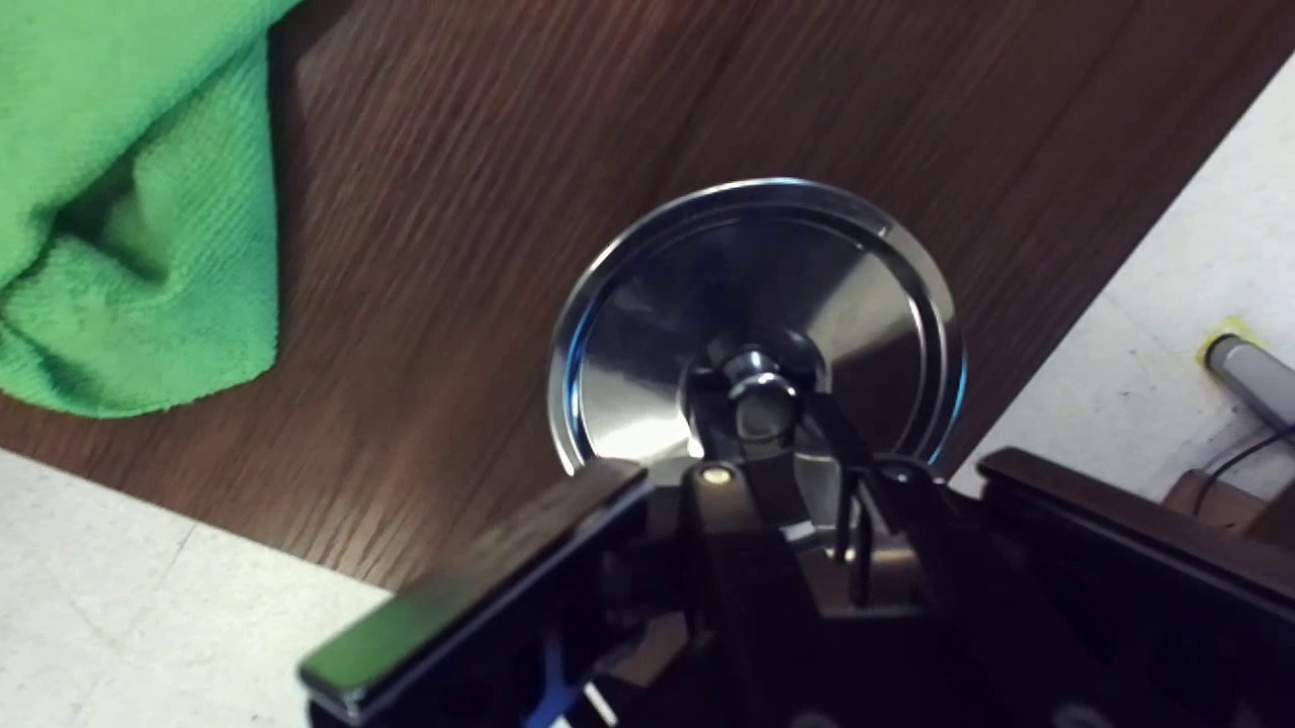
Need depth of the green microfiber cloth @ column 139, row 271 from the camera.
18.4 cm
